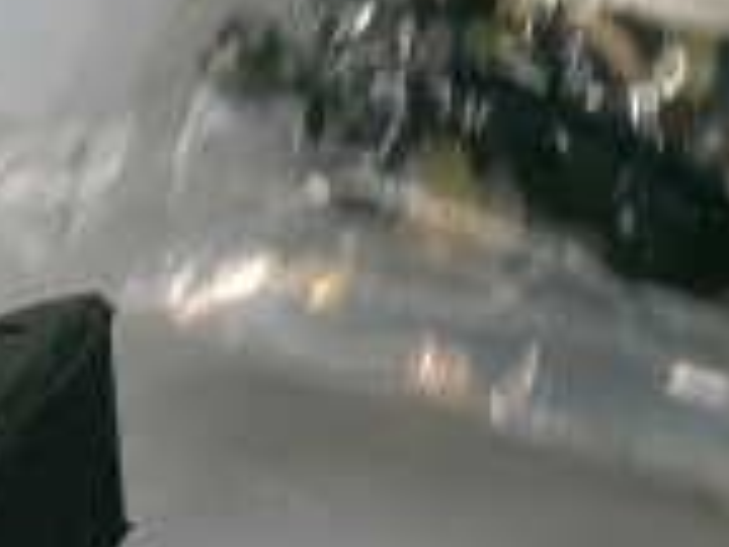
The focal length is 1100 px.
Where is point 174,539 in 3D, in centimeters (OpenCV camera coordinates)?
(-2.5, 3.5, 14.2)

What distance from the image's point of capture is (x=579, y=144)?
0.432ft

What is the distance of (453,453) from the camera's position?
14.7 centimetres

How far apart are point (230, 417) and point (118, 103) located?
55 mm

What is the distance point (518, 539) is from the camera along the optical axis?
0.141m

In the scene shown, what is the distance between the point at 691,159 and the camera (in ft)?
0.425

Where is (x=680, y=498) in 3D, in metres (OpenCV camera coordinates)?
(0.042, 0.030, 0.144)

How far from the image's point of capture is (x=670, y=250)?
0.131m

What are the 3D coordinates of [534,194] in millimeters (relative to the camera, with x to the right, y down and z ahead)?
(20, -9, 133)

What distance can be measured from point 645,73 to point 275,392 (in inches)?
2.52

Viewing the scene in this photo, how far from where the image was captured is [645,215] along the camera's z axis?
13.1cm

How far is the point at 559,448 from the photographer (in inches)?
5.53

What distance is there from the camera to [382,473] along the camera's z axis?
5.74 inches

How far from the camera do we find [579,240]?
0.434 ft

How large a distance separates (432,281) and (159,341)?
1.74 inches
